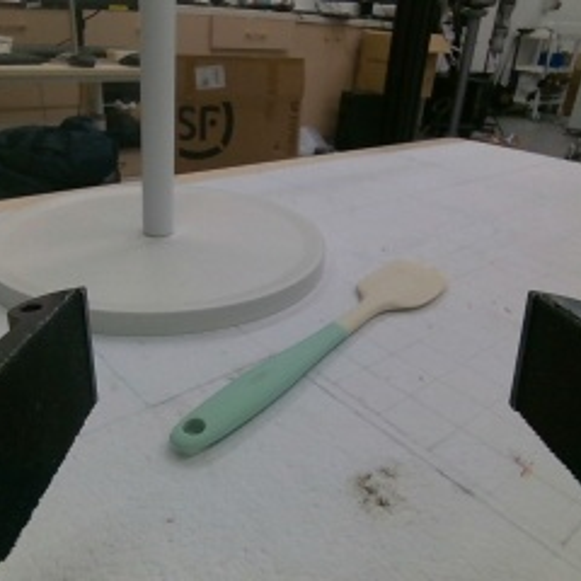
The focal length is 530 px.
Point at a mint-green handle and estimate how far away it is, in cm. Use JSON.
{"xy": [245, 395], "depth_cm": 20.4}
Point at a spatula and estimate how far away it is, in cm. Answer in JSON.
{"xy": [403, 284], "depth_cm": 31.2}
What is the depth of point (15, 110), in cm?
212.7
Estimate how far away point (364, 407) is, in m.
0.209
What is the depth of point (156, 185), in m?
0.314
